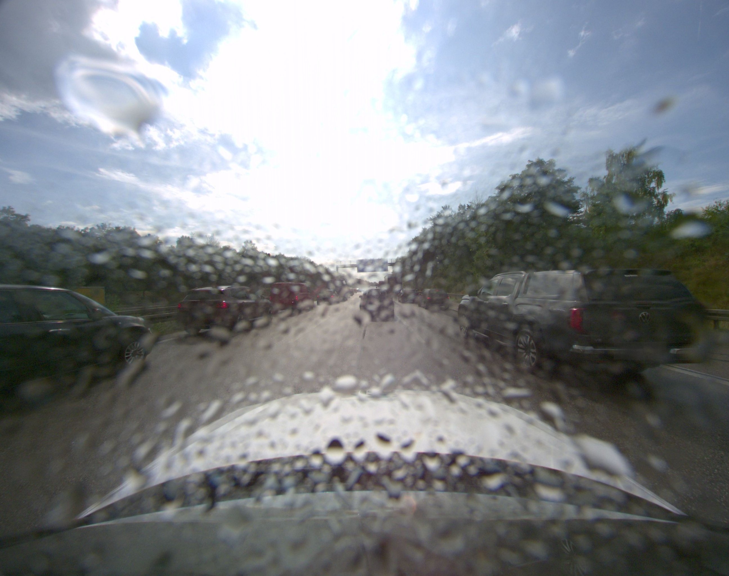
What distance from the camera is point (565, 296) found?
4.02 m

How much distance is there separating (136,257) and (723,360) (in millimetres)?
83729

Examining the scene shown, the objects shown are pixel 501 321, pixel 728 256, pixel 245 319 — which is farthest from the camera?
pixel 728 256

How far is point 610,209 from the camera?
26900 mm

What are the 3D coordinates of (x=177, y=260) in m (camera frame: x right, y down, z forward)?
(-54.29, -7.24, 77.27)

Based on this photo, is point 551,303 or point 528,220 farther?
point 528,220

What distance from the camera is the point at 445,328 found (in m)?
9.92

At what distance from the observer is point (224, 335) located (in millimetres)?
9085

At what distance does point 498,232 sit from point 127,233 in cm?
7404

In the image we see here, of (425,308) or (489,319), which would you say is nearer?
(489,319)

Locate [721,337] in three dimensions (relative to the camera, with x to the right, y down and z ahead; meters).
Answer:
(9.43, 1.35, 7.31)

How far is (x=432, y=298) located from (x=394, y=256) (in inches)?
2075

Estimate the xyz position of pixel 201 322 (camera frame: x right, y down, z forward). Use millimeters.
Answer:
(-5378, 1145, 8721)

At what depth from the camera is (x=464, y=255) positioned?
41.0 m

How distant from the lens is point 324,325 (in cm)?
1131

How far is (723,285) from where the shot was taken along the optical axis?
12.5m

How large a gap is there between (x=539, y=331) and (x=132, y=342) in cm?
745

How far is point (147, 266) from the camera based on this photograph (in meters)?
61.1

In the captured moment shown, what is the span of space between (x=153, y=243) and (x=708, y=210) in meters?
93.9

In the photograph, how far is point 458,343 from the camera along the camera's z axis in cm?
733

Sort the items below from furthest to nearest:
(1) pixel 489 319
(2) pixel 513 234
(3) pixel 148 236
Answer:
(3) pixel 148 236
(2) pixel 513 234
(1) pixel 489 319

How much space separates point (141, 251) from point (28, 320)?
75449mm

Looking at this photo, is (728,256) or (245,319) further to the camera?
(728,256)
